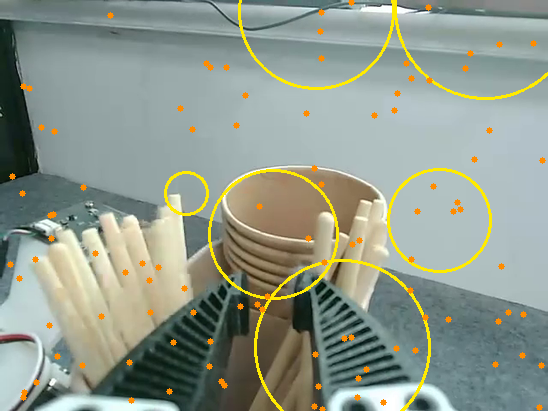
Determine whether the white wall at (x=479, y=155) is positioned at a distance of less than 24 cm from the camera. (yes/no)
no
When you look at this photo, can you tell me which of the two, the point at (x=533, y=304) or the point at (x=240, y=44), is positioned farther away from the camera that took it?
point at (x=240, y=44)
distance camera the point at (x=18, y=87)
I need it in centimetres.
69.3
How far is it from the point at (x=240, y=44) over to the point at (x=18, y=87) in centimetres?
47.1
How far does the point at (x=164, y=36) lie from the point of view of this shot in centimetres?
53.6
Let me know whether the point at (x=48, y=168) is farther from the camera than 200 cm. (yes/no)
no
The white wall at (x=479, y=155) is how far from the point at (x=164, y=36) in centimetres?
43.1
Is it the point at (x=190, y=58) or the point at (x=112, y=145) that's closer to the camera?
point at (x=190, y=58)
